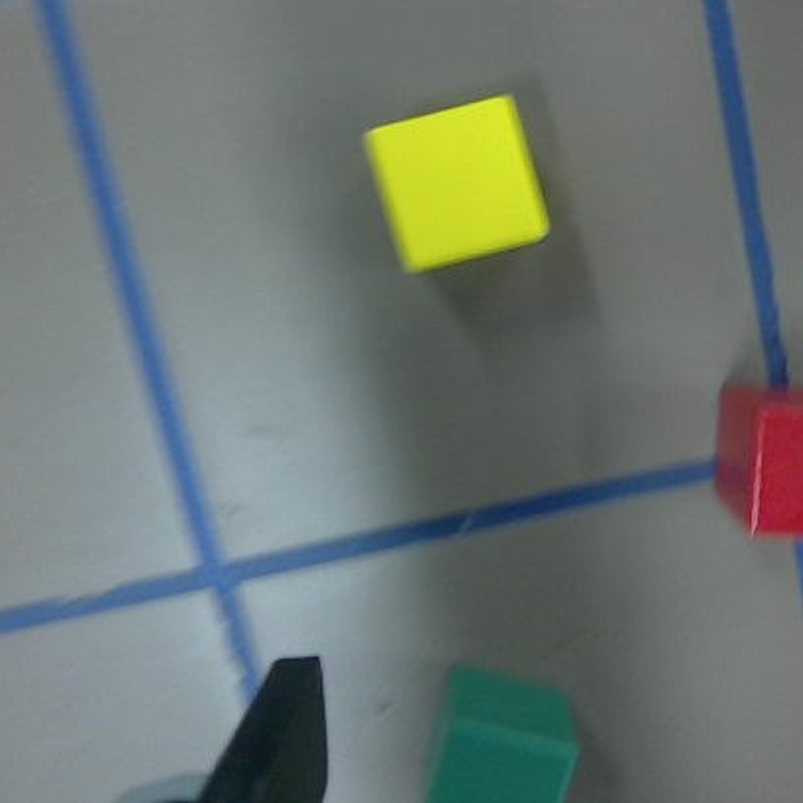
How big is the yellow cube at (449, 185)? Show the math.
Actual span ≈ 5.1 cm
Edge pixels: (383, 203), (530, 165)
Span in the image = √((530 - 383)² + (203 - 165)²) = 152 px
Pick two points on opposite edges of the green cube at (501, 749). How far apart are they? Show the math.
Actual span ≈ 5.1 cm
Edge pixels: (438, 739), (574, 762)
Span in the image = √((574 - 438)² + (762 - 739)²) = 138 px
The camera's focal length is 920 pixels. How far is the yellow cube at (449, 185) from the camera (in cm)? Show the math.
Depth = focal length · actual span / span in the image = 920 · 5.1 / 152 = 30.9 cm
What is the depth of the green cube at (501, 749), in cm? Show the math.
Depth = focal length · actual span / span in the image = 920 · 5.1 / 138 = 34.0 cm
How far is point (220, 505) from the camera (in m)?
0.368
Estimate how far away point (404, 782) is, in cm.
39.0
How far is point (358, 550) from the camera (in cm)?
37.4
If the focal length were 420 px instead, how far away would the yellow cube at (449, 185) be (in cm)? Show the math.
Depth = focal length · actual span / span in the image = 420 · 5.1 / 152 = 14.1 cm
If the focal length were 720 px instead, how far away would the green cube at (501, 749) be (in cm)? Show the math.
Depth = focal length · actual span / span in the image = 720 · 5.1 / 138 = 26.6 cm
